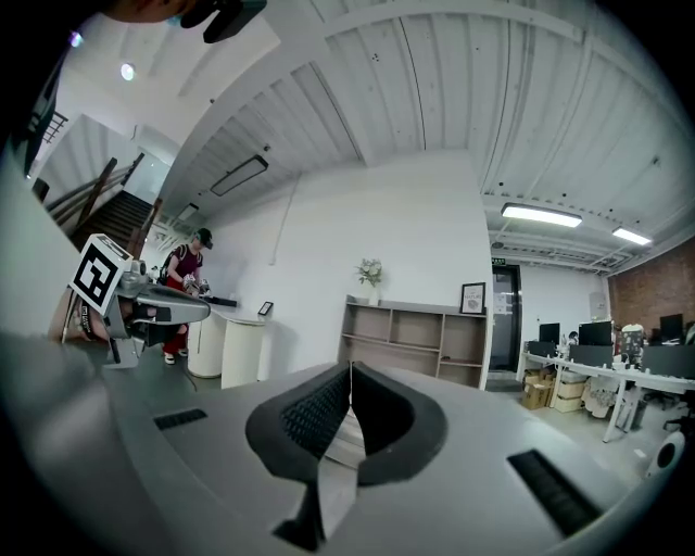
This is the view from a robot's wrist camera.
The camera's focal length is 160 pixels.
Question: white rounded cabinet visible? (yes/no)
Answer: yes

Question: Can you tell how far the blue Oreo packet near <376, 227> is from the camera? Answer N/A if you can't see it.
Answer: N/A

